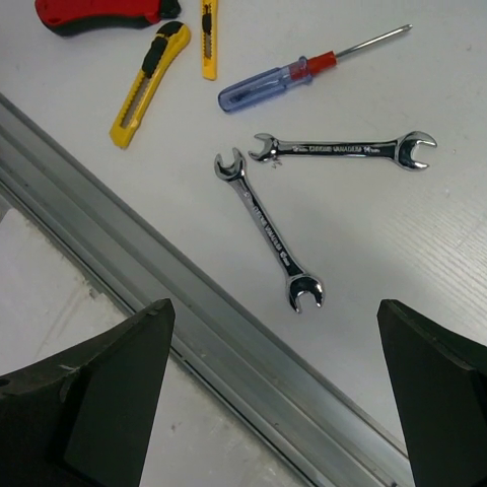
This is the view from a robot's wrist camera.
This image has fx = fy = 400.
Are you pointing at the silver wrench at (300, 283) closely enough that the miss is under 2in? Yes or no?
No.
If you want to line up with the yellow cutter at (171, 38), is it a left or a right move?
Left.
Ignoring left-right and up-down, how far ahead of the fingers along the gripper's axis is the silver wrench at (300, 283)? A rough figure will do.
4in.
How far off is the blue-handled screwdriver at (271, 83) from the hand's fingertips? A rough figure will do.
10in.
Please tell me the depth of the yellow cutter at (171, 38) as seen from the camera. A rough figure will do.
14in.
